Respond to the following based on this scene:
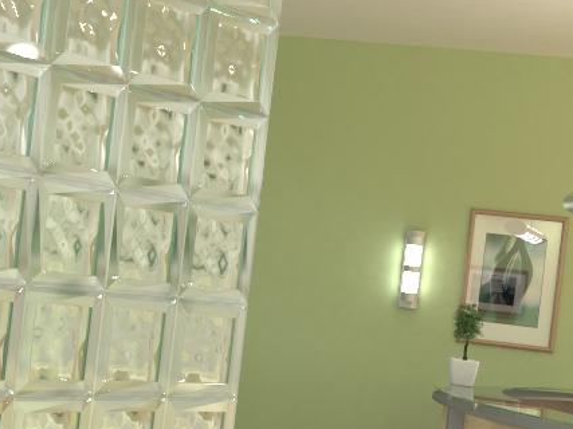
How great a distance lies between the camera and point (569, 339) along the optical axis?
895 cm

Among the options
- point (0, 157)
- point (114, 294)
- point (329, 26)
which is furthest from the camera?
point (329, 26)

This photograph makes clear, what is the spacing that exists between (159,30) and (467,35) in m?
6.55

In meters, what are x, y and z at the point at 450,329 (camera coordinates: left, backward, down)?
(-1.21, -9.01, 0.86)

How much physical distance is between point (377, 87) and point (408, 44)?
388mm

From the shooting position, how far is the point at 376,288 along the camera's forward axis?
357 inches

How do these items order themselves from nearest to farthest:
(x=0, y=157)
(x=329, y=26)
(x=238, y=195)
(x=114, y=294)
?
(x=0, y=157) → (x=114, y=294) → (x=238, y=195) → (x=329, y=26)

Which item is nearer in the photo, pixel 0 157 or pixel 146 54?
pixel 0 157

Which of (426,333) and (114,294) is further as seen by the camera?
(426,333)

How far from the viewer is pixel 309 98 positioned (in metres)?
9.18

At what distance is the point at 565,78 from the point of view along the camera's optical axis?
29.8 feet

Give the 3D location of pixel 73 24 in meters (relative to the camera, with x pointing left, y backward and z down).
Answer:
(0.39, -2.15, -0.35)

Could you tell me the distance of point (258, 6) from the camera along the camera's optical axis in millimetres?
2519

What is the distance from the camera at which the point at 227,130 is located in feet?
8.13

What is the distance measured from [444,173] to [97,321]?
704 centimetres

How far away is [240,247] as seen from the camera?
99.1 inches

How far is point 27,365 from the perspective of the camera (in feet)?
6.88

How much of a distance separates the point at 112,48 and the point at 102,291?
458 millimetres

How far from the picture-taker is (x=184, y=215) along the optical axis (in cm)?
239

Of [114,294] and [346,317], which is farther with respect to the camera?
[346,317]

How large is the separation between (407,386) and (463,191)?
1518mm

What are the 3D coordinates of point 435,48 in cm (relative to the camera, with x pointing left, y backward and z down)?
(-110, -914, -123)

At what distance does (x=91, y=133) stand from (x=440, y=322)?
7.05m
